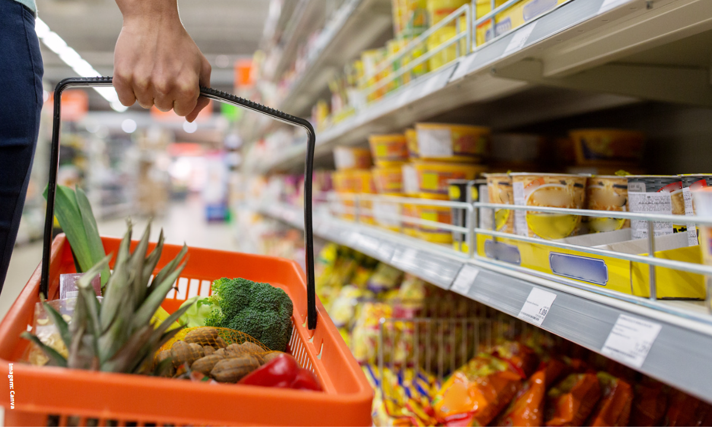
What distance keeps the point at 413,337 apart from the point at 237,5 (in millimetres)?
9692

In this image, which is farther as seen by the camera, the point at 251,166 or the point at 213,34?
the point at 213,34

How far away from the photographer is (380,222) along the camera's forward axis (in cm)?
178

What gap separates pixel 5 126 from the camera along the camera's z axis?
33.5 inches

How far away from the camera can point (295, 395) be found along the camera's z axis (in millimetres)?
495

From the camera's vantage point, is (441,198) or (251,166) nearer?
(441,198)

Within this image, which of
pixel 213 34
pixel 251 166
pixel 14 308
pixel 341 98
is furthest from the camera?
pixel 213 34

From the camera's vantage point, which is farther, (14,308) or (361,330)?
(361,330)

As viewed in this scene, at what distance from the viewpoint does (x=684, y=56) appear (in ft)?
3.38

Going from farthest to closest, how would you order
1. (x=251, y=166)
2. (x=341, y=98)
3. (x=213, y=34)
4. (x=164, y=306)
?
(x=213, y=34) > (x=251, y=166) > (x=341, y=98) > (x=164, y=306)

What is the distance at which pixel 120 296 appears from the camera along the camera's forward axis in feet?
1.91

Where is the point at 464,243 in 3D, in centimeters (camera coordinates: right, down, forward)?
(28, 8, 123)

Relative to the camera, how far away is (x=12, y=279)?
4.09 m

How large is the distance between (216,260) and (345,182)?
3.89 ft

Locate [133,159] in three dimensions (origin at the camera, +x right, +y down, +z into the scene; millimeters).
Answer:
(-5979, -1457, 12734)

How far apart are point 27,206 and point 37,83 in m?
8.10

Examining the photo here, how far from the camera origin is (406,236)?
1.55m

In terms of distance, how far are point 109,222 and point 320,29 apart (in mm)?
9411

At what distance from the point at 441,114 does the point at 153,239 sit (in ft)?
14.8

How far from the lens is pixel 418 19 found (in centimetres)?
152

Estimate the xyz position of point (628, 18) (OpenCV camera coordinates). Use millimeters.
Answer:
(429, -307, 746)

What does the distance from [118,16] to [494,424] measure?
11897mm

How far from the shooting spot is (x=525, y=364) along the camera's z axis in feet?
3.93
